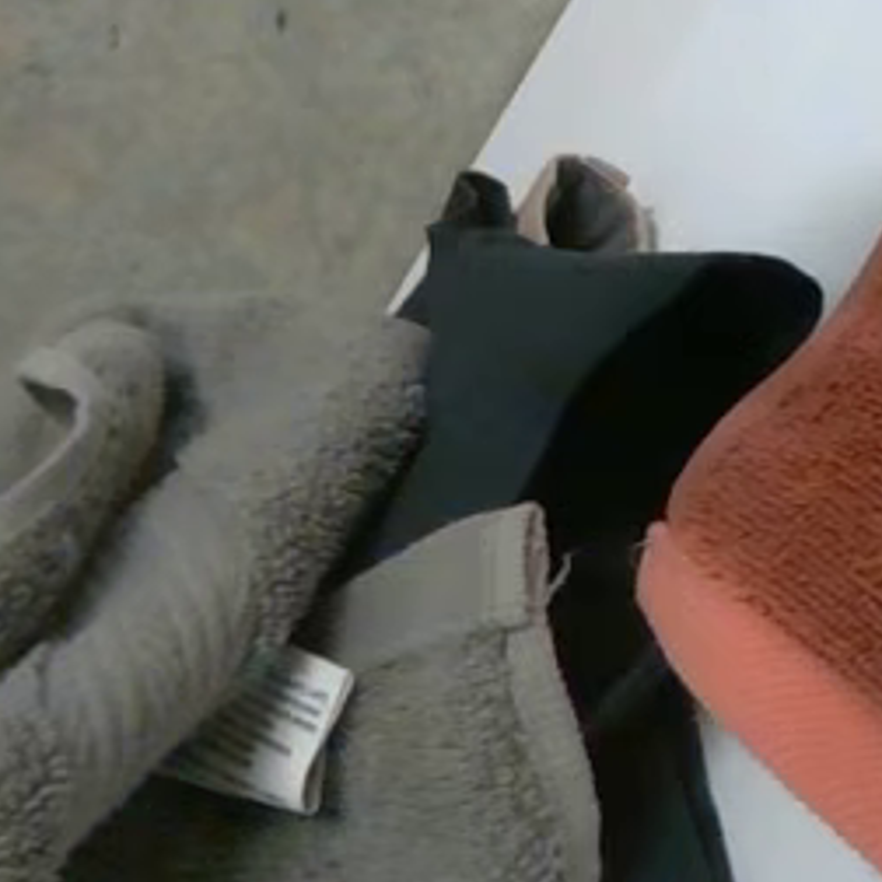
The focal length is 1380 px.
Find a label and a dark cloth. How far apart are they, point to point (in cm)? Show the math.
Label: pixel (257, 750), depth ≈ 22.8 cm
Dark cloth: pixel (582, 372), depth ≈ 23.3 cm
Difference in the image plane ≈ 8.3 cm
Depth difference = 23.3 − 22.8 = 0.5 cm
Total distance = √(difference in the image plane² + depth difference²) = √(8.3² + 0.5²) = 8.3 cm
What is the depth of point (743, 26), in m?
0.39
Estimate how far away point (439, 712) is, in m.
0.21
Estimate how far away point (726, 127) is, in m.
0.37
